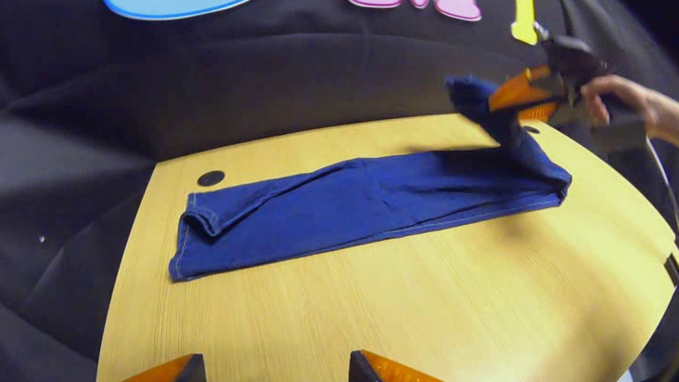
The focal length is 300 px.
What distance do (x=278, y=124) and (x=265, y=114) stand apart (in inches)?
1.50

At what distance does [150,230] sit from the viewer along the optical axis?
38.2 cm

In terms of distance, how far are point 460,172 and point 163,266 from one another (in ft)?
1.609

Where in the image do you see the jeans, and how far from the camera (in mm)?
(355, 206), 424 mm

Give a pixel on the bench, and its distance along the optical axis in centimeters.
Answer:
(420, 313), 28.2 centimeters

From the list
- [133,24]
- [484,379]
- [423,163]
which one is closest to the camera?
[484,379]

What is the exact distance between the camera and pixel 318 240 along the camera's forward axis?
0.372m

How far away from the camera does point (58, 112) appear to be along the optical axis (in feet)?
1.047

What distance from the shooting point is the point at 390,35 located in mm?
499

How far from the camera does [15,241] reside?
0.260 m

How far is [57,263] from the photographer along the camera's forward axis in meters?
0.344

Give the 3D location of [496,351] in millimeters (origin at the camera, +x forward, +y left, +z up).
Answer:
(235, -177, -174)

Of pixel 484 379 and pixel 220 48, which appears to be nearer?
pixel 484 379

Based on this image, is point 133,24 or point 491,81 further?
point 491,81

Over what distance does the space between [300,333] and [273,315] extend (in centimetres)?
3.8

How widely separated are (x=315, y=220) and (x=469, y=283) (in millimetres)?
222

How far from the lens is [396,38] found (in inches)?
20.01

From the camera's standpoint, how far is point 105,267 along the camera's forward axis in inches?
15.87

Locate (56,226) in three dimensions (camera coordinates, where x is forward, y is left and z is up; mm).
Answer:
(354, 510, -56)
